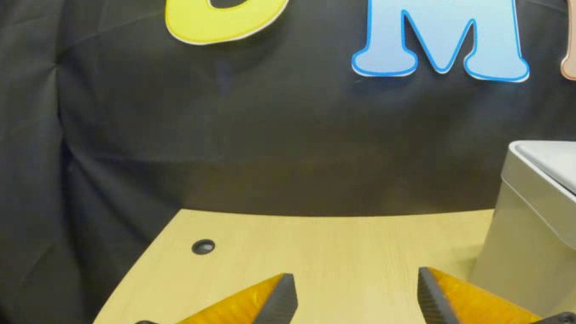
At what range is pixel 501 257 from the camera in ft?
0.849

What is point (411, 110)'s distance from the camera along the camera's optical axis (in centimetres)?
48.5

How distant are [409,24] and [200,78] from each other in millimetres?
438

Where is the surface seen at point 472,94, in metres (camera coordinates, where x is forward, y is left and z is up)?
(0.440, -0.363, 0.158)

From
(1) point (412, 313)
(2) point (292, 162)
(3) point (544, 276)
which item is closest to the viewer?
(3) point (544, 276)

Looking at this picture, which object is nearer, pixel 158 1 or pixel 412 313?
pixel 412 313

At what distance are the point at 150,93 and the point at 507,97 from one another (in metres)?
0.800

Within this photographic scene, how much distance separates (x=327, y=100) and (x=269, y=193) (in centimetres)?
27.0

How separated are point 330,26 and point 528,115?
486 millimetres

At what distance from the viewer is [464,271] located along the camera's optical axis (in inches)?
15.73

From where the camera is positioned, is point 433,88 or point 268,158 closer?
point 433,88

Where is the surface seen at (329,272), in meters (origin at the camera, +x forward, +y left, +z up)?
(0.471, -0.067, -0.236)

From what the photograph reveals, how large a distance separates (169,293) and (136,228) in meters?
0.412

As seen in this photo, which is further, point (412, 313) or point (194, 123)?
point (194, 123)

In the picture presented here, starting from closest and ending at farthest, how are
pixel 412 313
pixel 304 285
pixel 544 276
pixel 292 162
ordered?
pixel 544 276
pixel 412 313
pixel 304 285
pixel 292 162

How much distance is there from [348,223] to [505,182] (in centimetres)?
39.2

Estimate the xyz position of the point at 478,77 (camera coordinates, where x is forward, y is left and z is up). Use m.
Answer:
(0.420, -0.371, 0.197)

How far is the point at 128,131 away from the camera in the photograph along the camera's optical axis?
62.5 cm

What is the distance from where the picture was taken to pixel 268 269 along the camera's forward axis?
49.4 centimetres

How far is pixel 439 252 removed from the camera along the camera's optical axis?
18.35 inches

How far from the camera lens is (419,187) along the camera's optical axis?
55.1 cm

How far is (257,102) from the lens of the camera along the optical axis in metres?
0.538

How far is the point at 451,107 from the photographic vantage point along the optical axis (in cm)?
46.2
